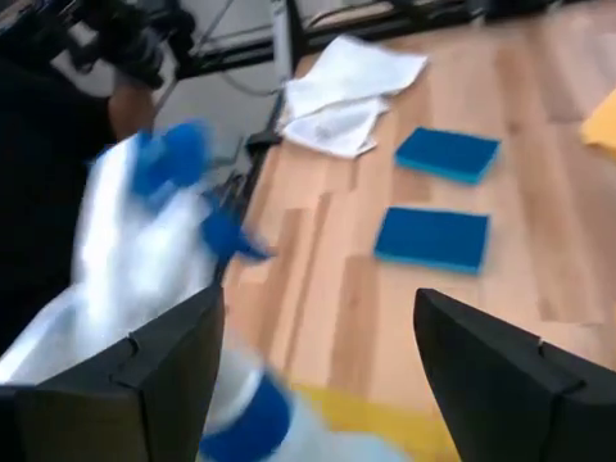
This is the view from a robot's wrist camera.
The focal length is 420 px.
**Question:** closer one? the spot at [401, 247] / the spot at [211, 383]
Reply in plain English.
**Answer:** The nearer one is the spot at [211, 383].

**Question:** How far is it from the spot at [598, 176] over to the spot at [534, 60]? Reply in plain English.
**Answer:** They're about 0.240 m apart.

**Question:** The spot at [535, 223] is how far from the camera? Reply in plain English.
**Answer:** Estimated at 0.430 m.

